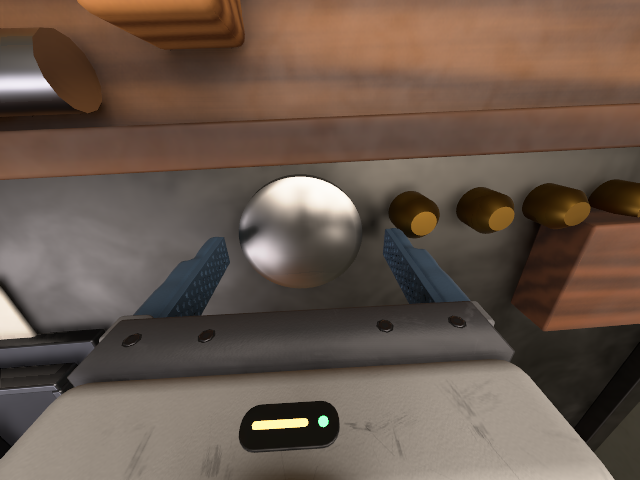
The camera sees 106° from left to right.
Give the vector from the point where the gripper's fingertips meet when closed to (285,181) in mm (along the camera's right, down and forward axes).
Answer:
(-12, -40, -12)

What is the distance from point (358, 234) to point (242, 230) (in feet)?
0.26

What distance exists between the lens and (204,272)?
0.13m

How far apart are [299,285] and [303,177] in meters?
0.08

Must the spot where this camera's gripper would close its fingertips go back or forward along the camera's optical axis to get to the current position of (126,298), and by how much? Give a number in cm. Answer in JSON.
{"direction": "forward", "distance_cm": 2.9}

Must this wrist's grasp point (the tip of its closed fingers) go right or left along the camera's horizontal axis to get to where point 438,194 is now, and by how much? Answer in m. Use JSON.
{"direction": "right", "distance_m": 0.093}

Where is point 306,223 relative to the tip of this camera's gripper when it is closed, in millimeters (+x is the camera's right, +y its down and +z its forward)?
(0, -15, 0)

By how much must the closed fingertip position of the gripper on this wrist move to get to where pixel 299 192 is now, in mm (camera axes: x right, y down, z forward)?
(-4, -34, -10)

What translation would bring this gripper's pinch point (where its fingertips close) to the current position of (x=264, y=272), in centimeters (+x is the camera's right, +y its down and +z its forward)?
(-3.1, 2.0, 1.4)

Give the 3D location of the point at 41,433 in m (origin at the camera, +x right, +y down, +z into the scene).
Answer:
(-0.054, 0.038, 0.047)

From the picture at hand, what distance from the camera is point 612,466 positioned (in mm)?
1376

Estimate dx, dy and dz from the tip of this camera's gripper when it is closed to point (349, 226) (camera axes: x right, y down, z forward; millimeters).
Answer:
(30, -13, 3)

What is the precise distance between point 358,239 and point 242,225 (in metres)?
0.08

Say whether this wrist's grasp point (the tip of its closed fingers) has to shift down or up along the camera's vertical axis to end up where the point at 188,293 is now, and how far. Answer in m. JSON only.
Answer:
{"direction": "down", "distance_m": 0.020}

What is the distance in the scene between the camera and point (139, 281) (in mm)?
187

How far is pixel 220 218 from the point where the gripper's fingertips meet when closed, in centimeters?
6.3

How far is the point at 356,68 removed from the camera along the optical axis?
16.2 cm

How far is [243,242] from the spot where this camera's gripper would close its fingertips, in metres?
0.04

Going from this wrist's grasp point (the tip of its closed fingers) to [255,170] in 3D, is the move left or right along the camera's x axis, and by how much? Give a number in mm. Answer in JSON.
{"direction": "left", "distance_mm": 32}

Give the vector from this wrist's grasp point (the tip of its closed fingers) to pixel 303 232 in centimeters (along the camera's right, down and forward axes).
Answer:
(-0.2, -0.9, 0.2)
